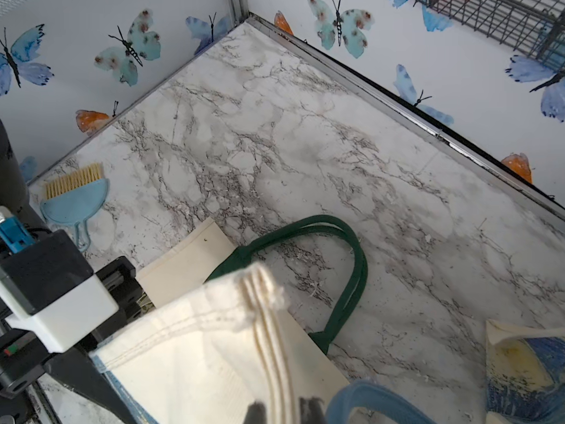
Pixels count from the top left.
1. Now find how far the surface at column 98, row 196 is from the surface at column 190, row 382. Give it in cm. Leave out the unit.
55
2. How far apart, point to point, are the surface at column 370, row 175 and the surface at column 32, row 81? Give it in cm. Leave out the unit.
62
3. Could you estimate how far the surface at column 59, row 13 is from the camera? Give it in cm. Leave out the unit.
56
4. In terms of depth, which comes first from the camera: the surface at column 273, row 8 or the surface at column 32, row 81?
surface at column 32, row 81
